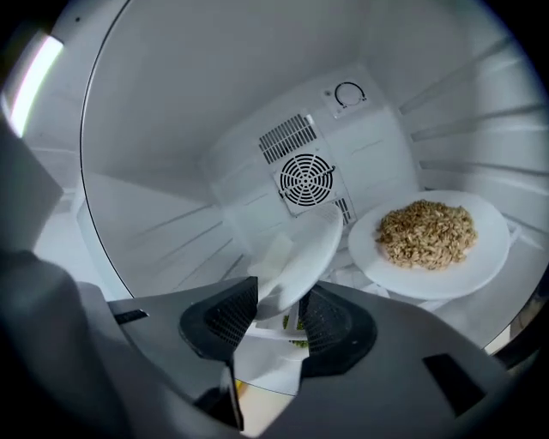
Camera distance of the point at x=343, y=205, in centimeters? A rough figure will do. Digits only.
19
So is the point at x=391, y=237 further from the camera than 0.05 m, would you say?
Yes
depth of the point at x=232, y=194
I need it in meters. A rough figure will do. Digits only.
0.24
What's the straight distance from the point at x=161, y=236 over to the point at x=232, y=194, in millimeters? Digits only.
142
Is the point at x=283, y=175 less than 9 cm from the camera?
No
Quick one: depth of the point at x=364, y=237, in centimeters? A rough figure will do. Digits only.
12
